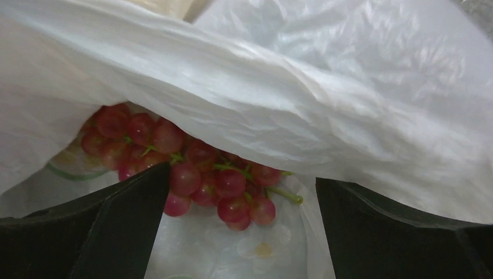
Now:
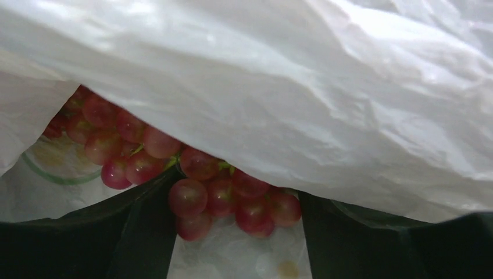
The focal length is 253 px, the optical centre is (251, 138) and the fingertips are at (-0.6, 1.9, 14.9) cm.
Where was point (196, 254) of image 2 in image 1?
[181, 233]
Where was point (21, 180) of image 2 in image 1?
[36, 179]
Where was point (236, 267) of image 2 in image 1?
[218, 248]
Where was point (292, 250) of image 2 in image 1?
[267, 235]
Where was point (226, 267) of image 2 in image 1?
[210, 247]
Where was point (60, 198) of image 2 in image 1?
[68, 191]
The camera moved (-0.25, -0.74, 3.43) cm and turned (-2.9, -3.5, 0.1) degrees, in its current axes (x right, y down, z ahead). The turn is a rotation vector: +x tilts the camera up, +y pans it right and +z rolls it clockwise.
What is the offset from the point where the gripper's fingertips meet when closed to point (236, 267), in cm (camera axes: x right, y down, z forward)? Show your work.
Match in image 1: (218, 248)
Lens distortion: small
With the camera's turn undone = (218, 248) rotated by (2.9, 3.5, -0.1) degrees = (234, 233)
Disparity in y = 233 - 267 = -34 px
Pixels from centre = 233 - 138 = 95 px
Depth = (focal length * move down - pixels from centre * move ahead) / disparity = (253 * (-0.74) - 95 * 3.43) / (-34) = (-187.22 - 325.85) / (-34) = -513.07 / (-34) = 15.1 cm
Right of the camera = (x - centre x) * depth / focal length = (236 - 251) * 15.1 / 253 = -0.9 cm
Down from the camera = (y - centre y) * depth / focal length = (267 - 138) * 15.1 / 253 = 7.7 cm
From the fingertips = (right, down, depth) - fingertips = (-0.9, 7.7, 15.1) - (-0.6, 1.9, 14.9) = (-0.3, 5.8, 0.2) cm
Is that point where the fingertips would close? no
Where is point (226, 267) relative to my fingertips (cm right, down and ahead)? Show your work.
Match in image 1: (210, 247)
Lens distortion: small
With the camera's turn undone = (210, 247) rotated by (2.9, 3.5, -0.1) degrees = (227, 231)
Disparity in y = 231 - 267 = -36 px
Pixels from centre = 231 - 138 = 93 px
Depth = (focal length * move down - pixels from centre * move ahead) / disparity = (253 * (-0.74) - 93 * 3.43) / (-36) = (-187.22 - 318.99) / (-36) = -506.21 / (-36) = 14.1 cm
Right of the camera = (x - centre x) * depth / focal length = (226 - 251) * 14.1 / 253 = -1.4 cm
Down from the camera = (y - centre y) * depth / focal length = (267 - 138) * 14.1 / 253 = 7.2 cm
From the fingertips = (right, down, depth) - fingertips = (-1.4, 7.2, 14.1) - (-0.6, 1.9, 14.9) = (-0.8, 5.3, -0.8) cm
Is that point where the fingertips would close? no
